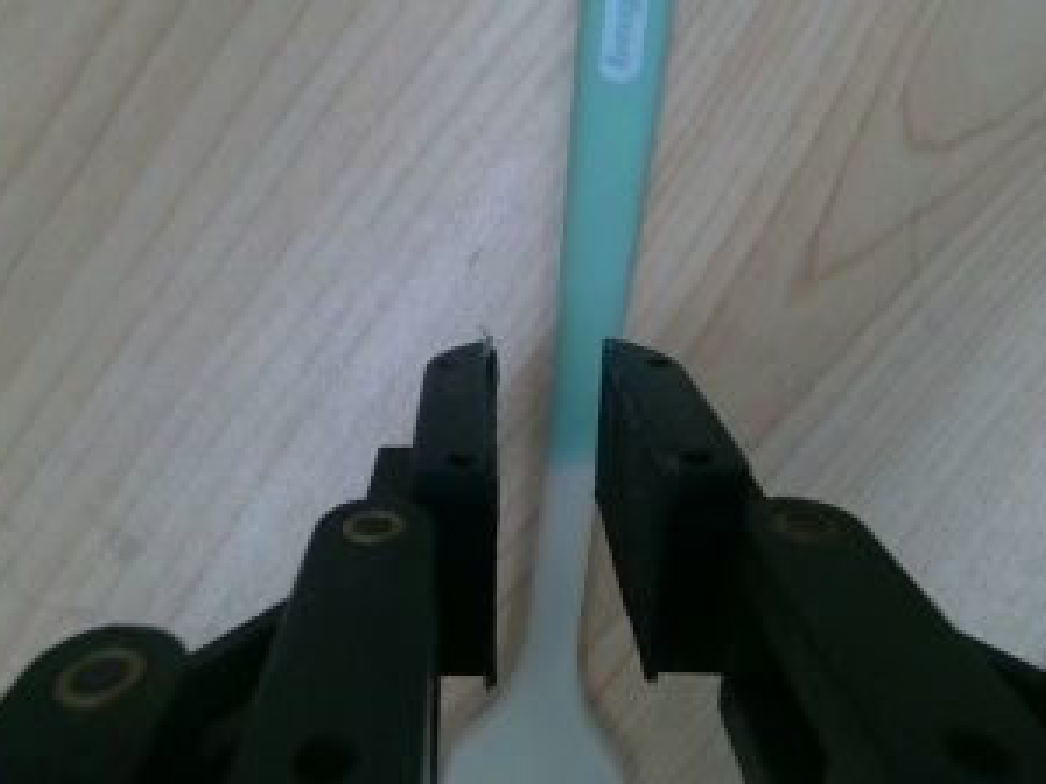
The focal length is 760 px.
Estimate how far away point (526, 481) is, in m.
0.125
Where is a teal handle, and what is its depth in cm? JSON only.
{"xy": [596, 232], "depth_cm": 13.1}
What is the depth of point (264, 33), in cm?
13.9
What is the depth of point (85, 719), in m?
0.052
